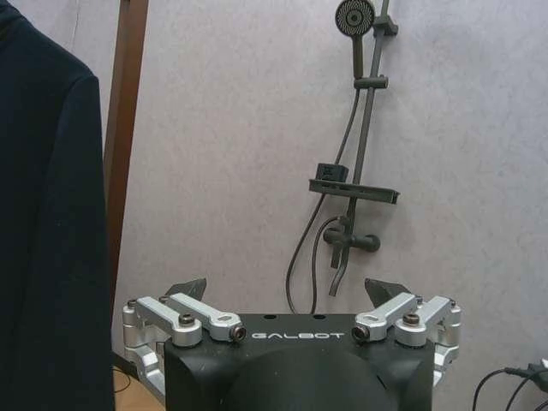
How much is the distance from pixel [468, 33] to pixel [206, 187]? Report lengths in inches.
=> 43.6in.
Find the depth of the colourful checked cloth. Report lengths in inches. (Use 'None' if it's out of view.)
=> None
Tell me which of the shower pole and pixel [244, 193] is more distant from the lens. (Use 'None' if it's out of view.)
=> Pixel [244, 193].
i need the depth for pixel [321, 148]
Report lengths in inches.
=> 48.8in.
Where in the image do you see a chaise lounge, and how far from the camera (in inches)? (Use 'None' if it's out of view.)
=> None
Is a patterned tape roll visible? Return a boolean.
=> False
